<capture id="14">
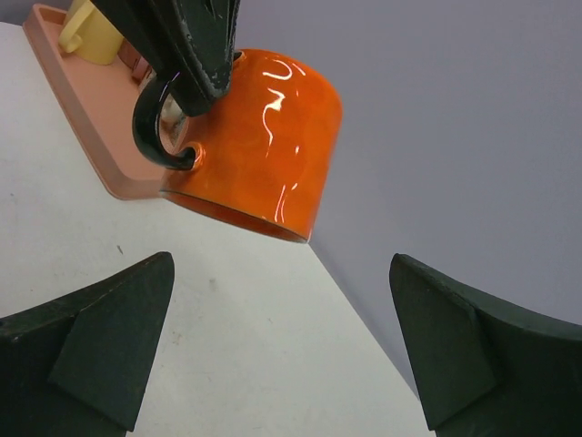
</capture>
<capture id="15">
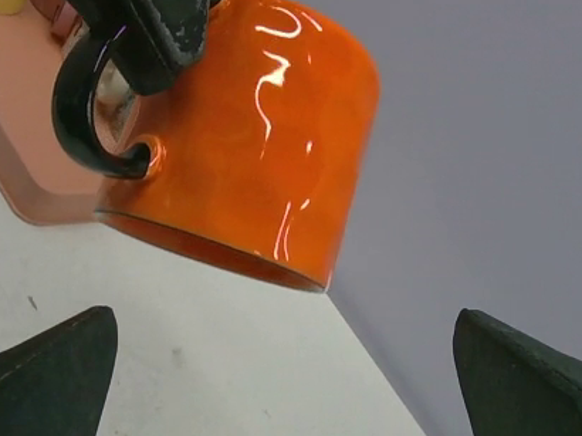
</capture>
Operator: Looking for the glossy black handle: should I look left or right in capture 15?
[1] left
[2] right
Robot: 1
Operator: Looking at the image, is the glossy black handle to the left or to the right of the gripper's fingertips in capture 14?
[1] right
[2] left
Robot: 2
